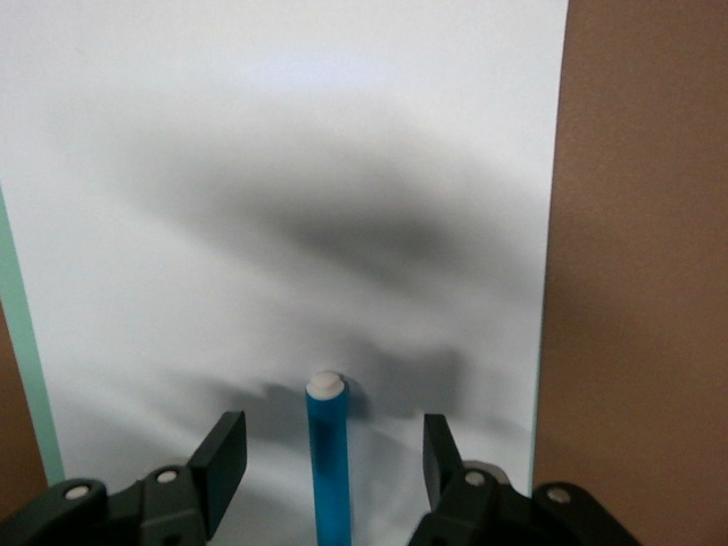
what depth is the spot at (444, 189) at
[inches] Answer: about 6.4 in
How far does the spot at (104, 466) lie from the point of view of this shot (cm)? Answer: about 20.1 cm
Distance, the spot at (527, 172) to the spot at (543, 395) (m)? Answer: about 0.092 m
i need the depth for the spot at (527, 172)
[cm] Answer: about 16.0 cm
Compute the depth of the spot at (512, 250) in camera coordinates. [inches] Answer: about 6.6 in
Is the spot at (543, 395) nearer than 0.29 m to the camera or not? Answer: yes
